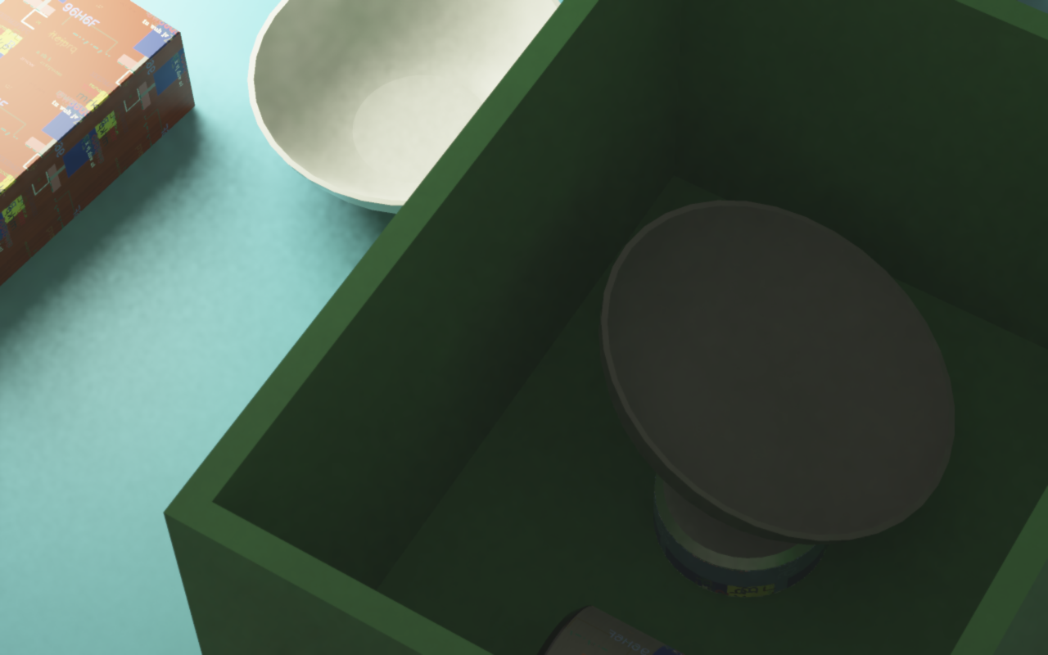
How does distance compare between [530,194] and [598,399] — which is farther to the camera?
[598,399]

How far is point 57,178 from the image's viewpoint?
1.32 metres

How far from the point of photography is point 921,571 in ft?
4.04

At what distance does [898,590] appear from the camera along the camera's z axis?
1.22 m

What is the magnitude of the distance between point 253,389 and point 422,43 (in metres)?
0.23

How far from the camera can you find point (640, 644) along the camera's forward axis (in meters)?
1.14

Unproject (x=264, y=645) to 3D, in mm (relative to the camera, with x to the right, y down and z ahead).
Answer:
(-105, 129, 1056)

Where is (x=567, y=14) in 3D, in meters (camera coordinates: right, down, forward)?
(0.019, -0.137, 1.141)

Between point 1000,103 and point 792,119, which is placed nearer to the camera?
point 1000,103

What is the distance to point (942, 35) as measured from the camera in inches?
45.78

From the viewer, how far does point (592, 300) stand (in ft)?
4.33

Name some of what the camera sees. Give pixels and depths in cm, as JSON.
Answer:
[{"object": "bowl", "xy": [380, 85], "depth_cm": 139.8}]

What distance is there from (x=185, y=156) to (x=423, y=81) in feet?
0.44

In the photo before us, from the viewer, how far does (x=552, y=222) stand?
1.22 m

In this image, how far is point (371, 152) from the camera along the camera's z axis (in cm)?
137.3

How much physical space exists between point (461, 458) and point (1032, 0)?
1.402 feet

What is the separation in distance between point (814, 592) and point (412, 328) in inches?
9.67
